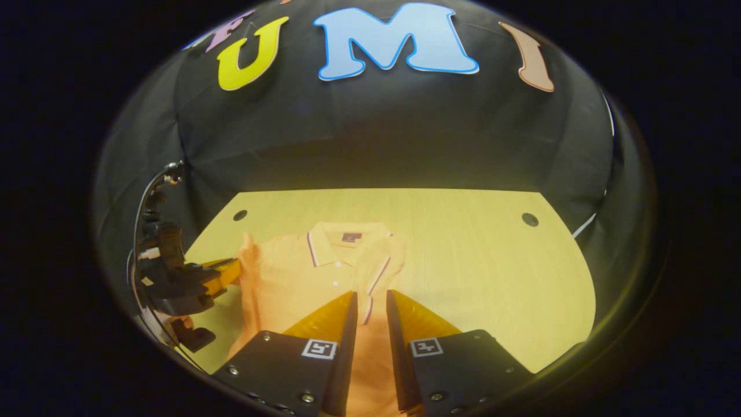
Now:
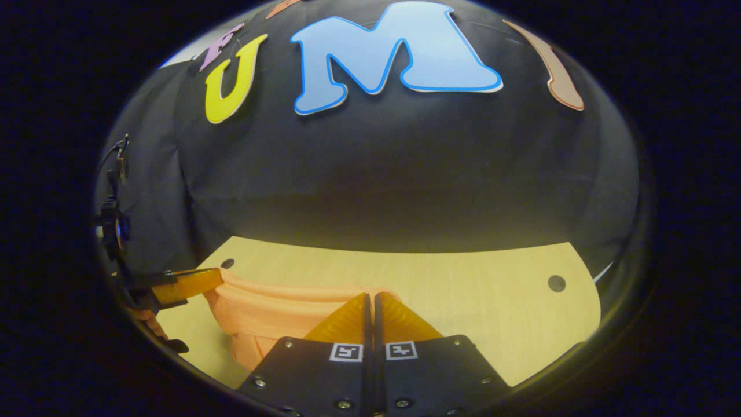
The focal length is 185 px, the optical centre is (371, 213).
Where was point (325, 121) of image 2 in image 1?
[345, 85]
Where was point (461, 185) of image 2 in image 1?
[446, 136]
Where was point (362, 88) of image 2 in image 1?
[377, 64]
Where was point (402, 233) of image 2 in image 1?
[400, 172]
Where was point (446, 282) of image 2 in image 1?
[438, 210]
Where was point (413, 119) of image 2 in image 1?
[413, 88]
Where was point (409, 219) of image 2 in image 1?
[407, 161]
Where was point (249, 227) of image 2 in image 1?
[259, 181]
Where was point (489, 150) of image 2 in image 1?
[467, 113]
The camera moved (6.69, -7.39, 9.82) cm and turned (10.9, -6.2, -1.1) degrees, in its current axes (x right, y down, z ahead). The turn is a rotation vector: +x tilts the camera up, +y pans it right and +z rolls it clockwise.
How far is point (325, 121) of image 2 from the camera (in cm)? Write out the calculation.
Same point in image 1: (345, 85)
Lens distortion: too large to triangulate
Depth by eye ≈ 28.6 cm
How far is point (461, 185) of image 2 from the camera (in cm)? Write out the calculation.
Same point in image 1: (446, 136)
Lens distortion: too large to triangulate
Depth by eye ≈ 29.3 cm
